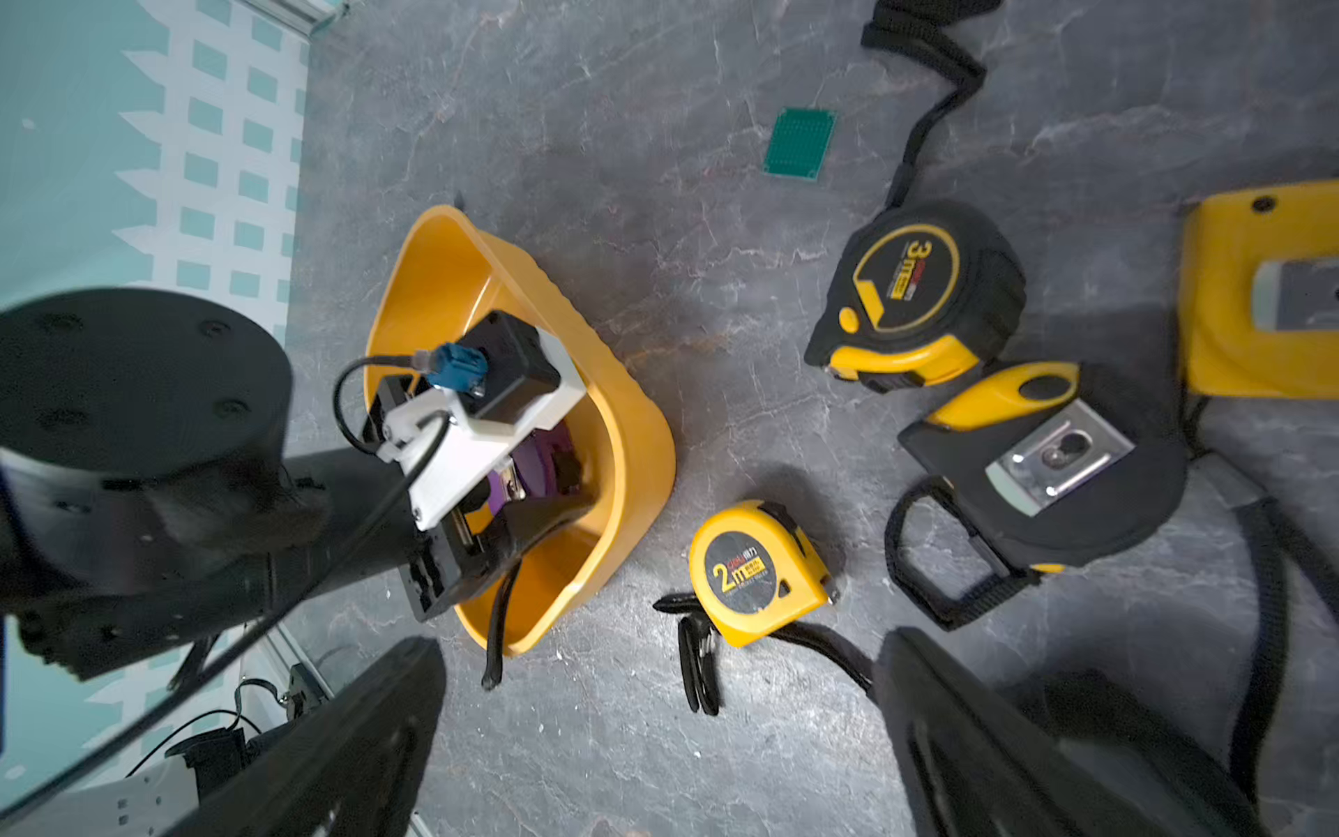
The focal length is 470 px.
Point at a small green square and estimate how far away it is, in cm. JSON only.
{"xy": [802, 132], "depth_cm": 22.9}
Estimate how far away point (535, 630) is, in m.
0.245
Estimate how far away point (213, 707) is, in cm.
69.4
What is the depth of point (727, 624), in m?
0.223
